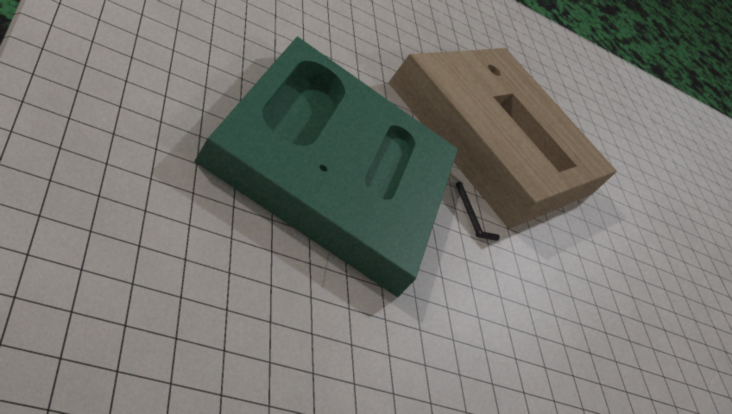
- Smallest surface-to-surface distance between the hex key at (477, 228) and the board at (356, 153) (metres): 0.01 m
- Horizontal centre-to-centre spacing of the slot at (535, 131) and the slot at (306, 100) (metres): 0.17 m
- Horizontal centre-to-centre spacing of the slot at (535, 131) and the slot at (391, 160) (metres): 0.13 m
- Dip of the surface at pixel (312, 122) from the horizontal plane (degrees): 0 deg
